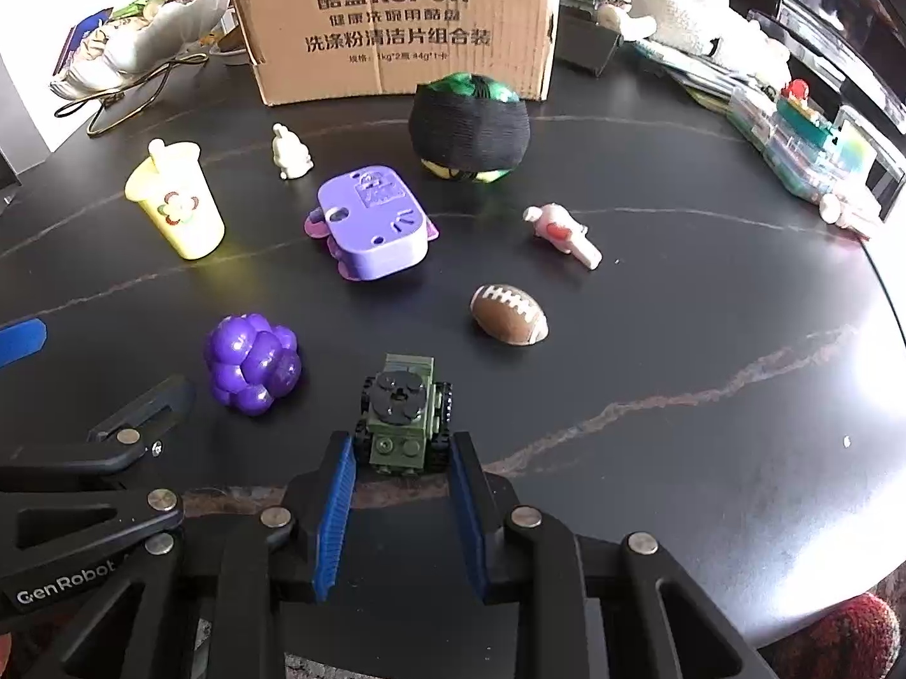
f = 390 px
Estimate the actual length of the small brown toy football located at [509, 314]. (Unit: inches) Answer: 1.2 in
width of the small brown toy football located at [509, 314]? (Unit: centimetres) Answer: 2.1 cm
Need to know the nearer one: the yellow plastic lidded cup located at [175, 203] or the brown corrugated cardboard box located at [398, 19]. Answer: The yellow plastic lidded cup
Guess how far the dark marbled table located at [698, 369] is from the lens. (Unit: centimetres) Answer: 13.5 cm
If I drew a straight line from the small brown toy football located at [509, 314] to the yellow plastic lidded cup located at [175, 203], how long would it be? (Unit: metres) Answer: 0.159 m
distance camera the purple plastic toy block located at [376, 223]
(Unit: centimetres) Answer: 15.3 cm
